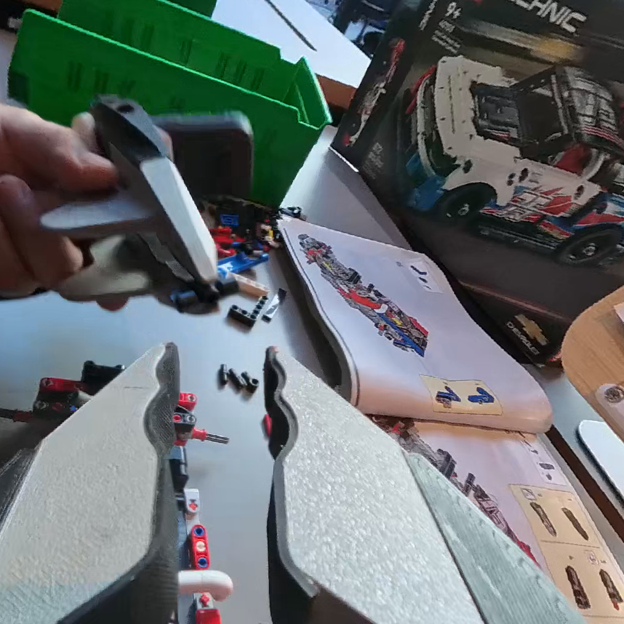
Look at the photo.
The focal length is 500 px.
### Judging from the image, how far is the open instruction booklet at (386, 320) from the wooden sheet stand at (617, 348)? Measure in inches. Digits only.
6.7

### How far is the part-built car model at (200, 544) from where the picture was taken? Measure in inches. Digits only.
8.6

### distance camera the open instruction booklet at (386, 320)
Measure in inches. Digits only.
18.2

### Report the depth value at the wooden sheet stand at (617, 348). Measure in inches. Digits only.
16.8

### Please tell me the depth of pixel (103, 119) as seen from the camera. Measure in inches. Digits only.
9.1

### How far is pixel (496, 429) away from pixel (341, 251)? Measure in inches. Digits only.
9.1

### Looking at this photo, is pixel (154, 459) farther from the camera than pixel (496, 429)?
No.

### In terms of depth, which comes first from the camera: pixel (341, 251) or pixel (10, 228)?
pixel (10, 228)

